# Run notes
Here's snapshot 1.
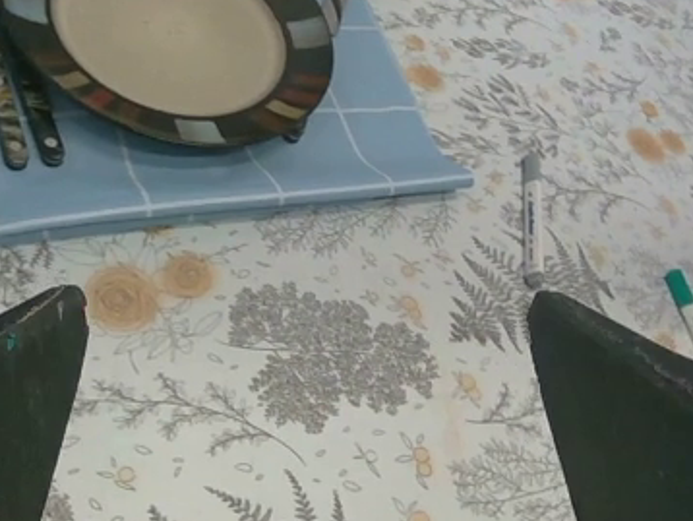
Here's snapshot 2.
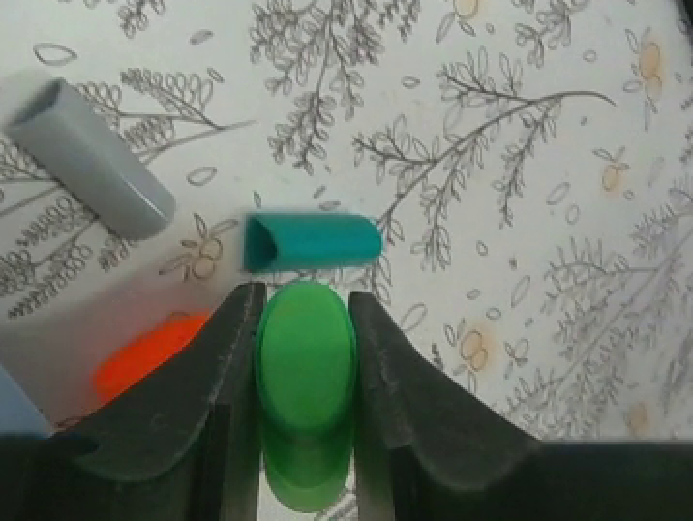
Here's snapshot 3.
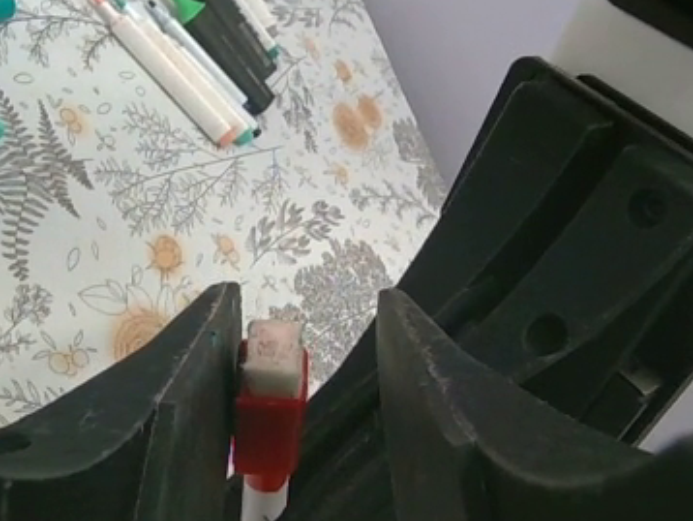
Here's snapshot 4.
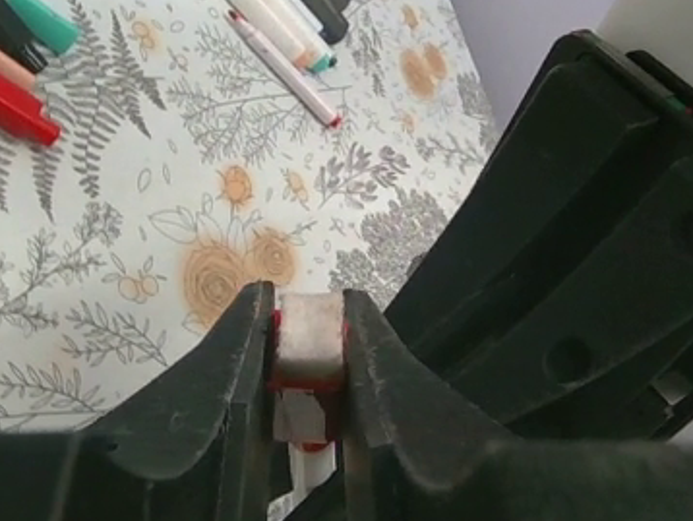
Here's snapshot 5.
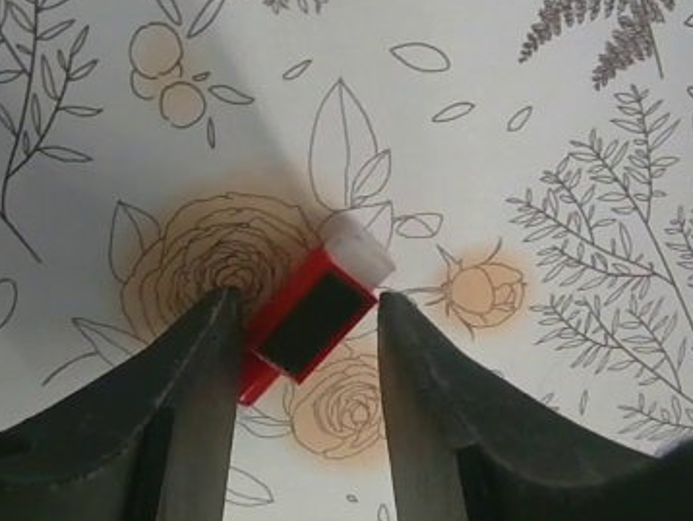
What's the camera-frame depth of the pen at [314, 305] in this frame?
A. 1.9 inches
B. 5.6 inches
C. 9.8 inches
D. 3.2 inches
B
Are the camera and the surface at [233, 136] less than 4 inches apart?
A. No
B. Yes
A
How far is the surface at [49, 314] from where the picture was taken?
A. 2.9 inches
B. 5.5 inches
B
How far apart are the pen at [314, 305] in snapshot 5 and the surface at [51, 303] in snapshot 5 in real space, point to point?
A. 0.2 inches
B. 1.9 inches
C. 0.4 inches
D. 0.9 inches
B
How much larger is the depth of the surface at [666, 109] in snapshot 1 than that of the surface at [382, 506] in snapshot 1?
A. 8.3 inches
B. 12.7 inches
B
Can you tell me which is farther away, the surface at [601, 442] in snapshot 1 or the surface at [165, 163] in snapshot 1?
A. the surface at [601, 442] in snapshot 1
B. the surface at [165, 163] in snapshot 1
B
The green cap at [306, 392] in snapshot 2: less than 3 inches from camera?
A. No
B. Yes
A
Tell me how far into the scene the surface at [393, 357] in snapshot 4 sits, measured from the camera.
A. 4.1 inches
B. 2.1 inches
A
